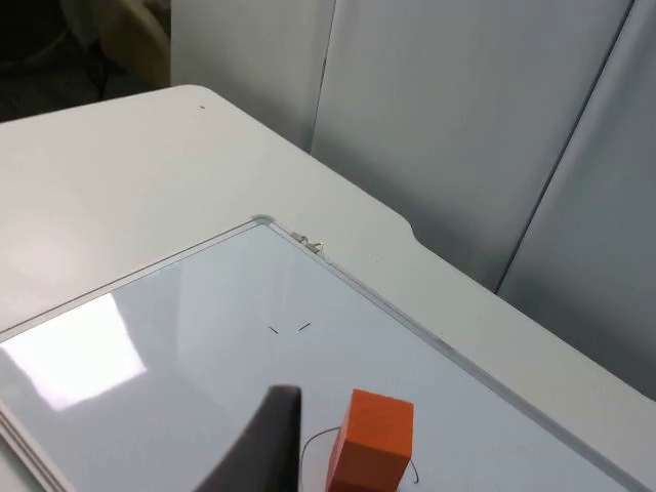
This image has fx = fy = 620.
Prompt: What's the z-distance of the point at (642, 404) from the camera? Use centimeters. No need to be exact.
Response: 69 cm

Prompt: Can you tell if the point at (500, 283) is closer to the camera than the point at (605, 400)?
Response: no

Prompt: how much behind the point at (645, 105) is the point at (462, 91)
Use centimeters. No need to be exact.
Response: 15 cm

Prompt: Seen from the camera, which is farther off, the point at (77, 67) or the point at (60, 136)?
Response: the point at (77, 67)

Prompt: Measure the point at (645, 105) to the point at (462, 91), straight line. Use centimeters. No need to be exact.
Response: 22 cm

